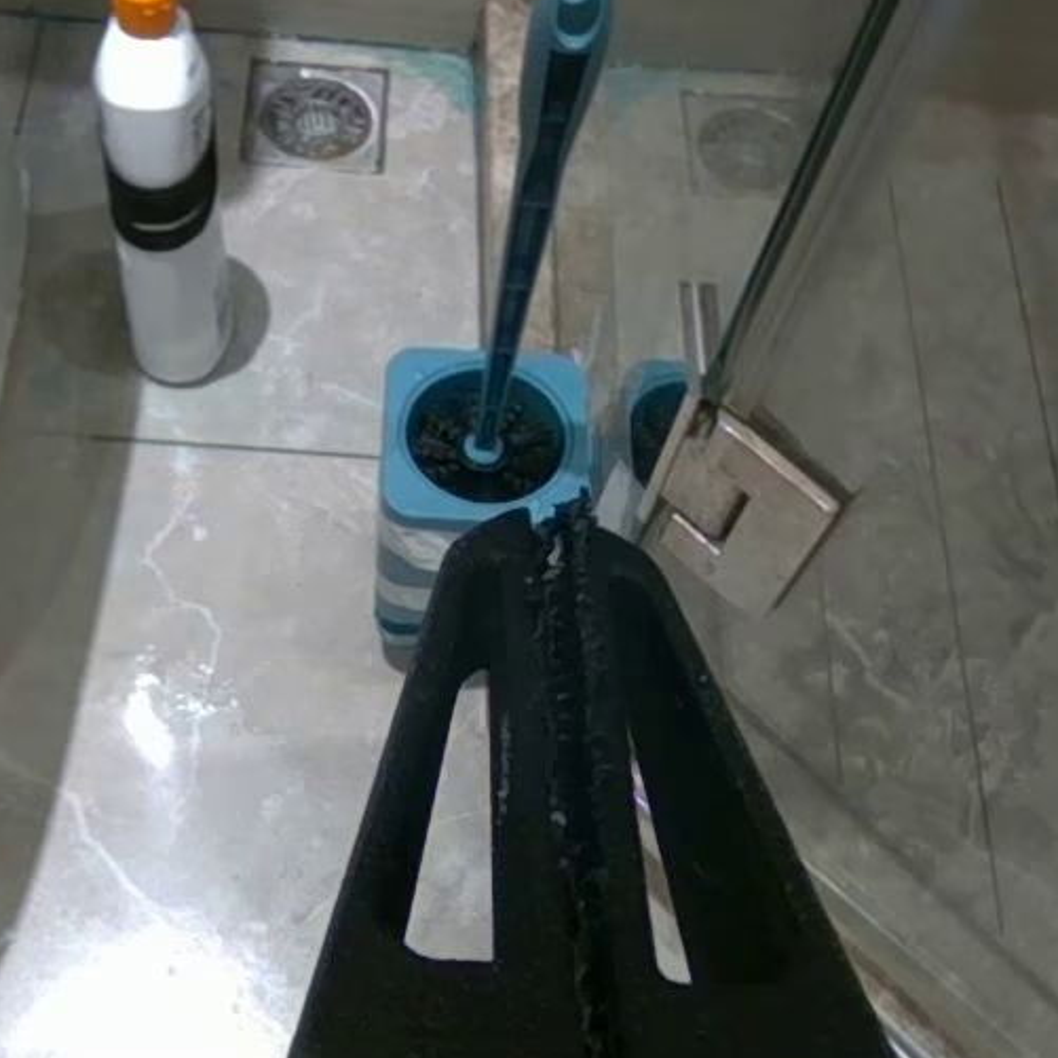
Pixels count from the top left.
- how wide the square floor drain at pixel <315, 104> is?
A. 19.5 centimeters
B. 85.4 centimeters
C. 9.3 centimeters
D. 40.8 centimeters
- C. 9.3 centimeters
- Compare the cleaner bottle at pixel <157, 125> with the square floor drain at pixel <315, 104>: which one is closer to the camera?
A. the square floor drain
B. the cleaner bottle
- B. the cleaner bottle
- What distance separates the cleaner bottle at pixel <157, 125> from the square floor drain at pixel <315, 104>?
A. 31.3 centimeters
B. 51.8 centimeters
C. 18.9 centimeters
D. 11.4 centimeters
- A. 31.3 centimeters
